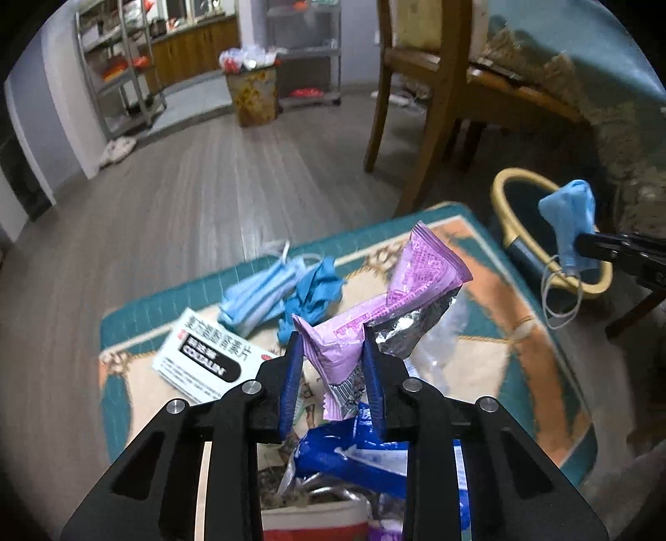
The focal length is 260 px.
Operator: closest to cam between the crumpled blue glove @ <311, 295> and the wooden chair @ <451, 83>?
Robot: crumpled blue glove
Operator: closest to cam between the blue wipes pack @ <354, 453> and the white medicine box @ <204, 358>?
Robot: blue wipes pack
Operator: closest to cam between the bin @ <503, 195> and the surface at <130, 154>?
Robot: bin @ <503, 195>
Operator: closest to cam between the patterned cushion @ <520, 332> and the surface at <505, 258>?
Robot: patterned cushion @ <520, 332>
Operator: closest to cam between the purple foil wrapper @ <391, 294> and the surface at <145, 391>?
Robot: purple foil wrapper @ <391, 294>
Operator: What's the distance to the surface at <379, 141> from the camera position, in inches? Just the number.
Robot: 26.2
